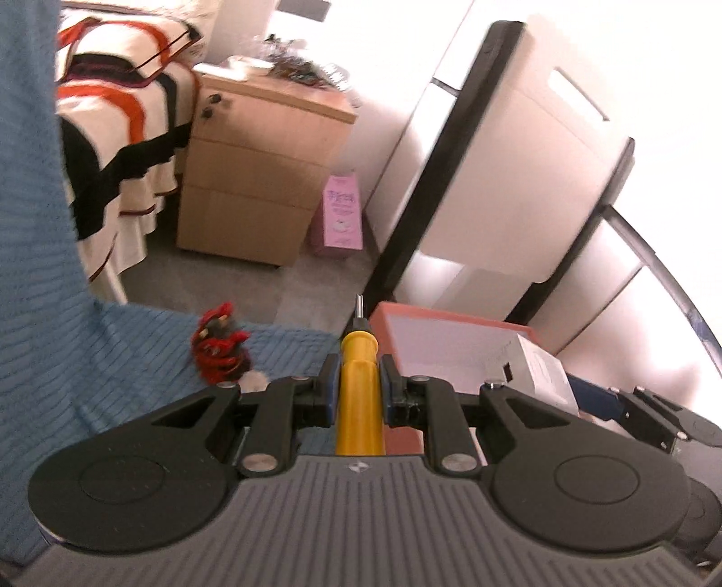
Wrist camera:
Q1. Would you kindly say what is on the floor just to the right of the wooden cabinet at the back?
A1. It is a pink box or bag with printing on its side.

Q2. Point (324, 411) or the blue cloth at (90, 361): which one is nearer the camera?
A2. point (324, 411)

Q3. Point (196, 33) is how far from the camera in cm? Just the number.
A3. 73.1

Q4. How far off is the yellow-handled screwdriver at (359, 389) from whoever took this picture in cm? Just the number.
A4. 12.0

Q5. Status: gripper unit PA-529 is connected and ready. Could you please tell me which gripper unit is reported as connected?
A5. PA-529

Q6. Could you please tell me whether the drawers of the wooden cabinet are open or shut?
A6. The drawers of the wooden cabinet are shut.

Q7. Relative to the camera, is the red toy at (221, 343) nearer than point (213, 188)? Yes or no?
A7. Yes.

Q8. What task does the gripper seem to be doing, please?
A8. Holding or moving a yellow-handled screwdriver

